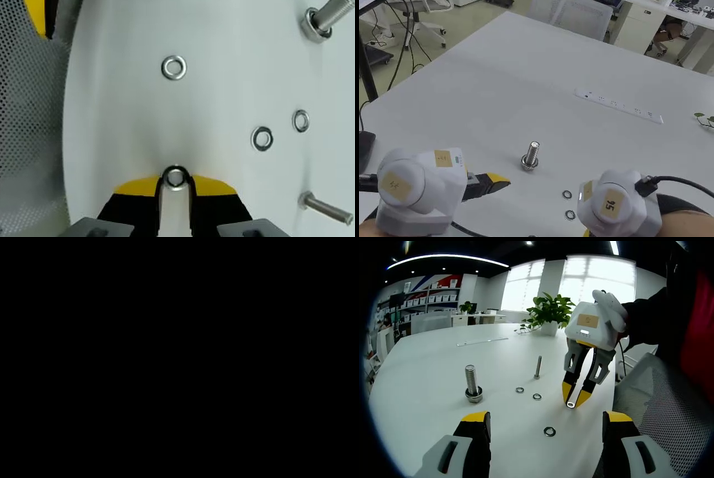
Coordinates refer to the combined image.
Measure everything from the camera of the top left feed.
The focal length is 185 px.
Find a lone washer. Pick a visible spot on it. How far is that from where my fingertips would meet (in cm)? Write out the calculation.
Where the fingertips would meet: pixel (172, 180), depth ≈ 12.5 cm
Lone washer: pixel (174, 67), depth ≈ 14.0 cm
Forward = object depth - fingertip depth = 14.0 - 12.5 = 1.5 cm
Right of the fingertips ≈ 0.2 cm
Down from the fingertips ≈ -8.4 cm
Total distance = √(forward² + right² + down²) = √(1.5² + 0.2² + (-8.4)²) = 8.5 cm
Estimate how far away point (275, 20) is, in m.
0.143
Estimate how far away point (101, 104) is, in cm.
13.9
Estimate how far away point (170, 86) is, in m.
0.137
